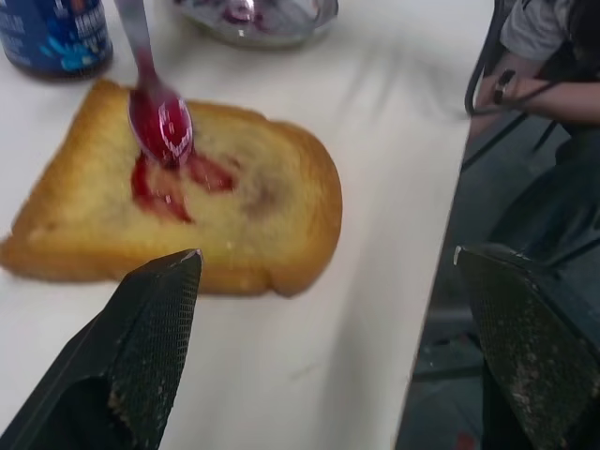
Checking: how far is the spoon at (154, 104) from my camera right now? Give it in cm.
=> 17.4
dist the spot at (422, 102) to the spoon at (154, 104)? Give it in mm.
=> 204
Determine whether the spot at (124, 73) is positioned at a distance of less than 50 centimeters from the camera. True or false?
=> True
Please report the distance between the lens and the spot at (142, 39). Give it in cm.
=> 16.3
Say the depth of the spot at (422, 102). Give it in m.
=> 0.289
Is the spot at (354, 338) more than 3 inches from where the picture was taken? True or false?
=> True
